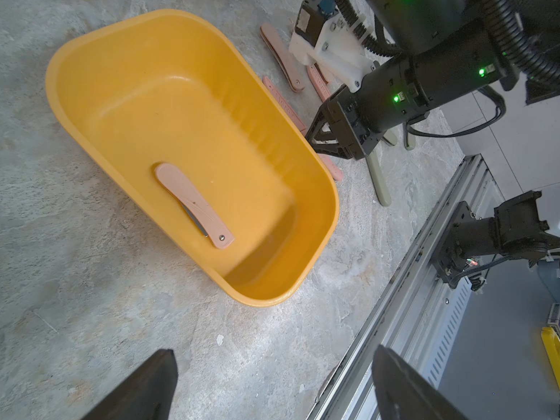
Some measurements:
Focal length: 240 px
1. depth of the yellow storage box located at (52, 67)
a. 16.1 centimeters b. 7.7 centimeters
a
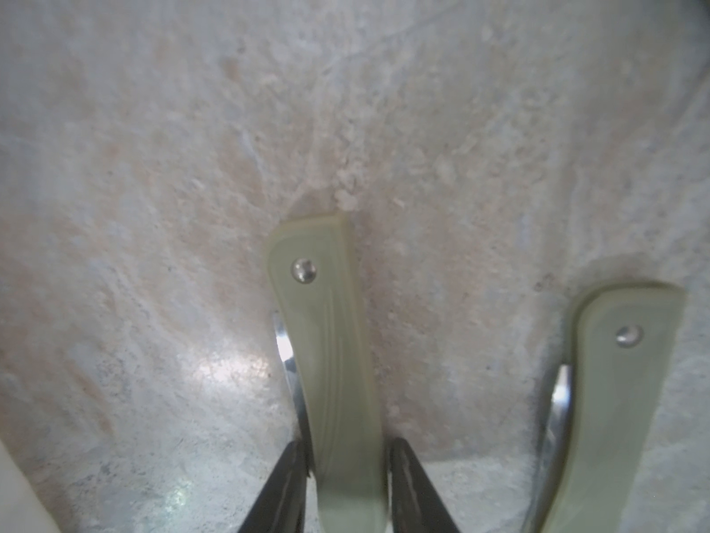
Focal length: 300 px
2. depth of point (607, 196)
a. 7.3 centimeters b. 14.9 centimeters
a
